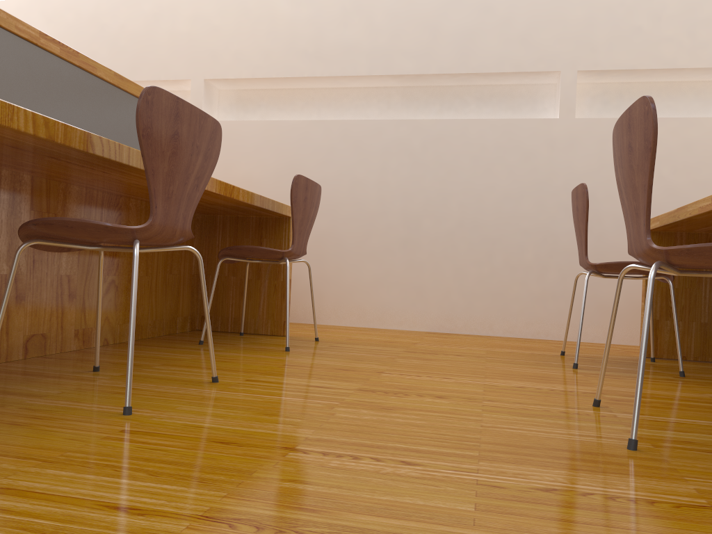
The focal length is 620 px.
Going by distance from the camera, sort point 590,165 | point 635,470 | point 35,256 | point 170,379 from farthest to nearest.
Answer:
point 590,165
point 35,256
point 170,379
point 635,470

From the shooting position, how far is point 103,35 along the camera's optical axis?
13.0 ft

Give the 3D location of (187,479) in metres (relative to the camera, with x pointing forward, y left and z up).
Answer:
(0.89, 0.24, -0.31)

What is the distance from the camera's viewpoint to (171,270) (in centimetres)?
271

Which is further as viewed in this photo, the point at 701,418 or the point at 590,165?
the point at 590,165

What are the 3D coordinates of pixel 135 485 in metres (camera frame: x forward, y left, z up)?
(0.85, 0.31, -0.30)

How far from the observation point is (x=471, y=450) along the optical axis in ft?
3.65

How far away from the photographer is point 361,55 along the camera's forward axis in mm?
3605

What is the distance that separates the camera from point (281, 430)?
1.18m

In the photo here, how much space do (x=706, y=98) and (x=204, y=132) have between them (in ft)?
10.00

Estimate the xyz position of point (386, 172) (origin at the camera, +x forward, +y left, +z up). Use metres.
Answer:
(3.56, -0.18, 0.55)

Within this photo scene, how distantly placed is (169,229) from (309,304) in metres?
2.22

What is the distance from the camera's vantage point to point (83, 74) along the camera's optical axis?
2148 millimetres

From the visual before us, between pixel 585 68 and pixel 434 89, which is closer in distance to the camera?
pixel 585 68

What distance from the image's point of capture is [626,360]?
8.46 feet

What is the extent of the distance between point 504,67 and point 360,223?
3.88ft

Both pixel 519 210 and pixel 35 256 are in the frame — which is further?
pixel 519 210

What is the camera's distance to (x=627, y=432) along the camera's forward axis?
1.31 m

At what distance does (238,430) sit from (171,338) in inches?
58.9

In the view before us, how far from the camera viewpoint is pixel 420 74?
139 inches

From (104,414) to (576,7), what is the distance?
321 cm

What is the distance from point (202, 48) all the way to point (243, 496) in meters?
3.52

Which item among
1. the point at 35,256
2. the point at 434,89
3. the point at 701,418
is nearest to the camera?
the point at 701,418
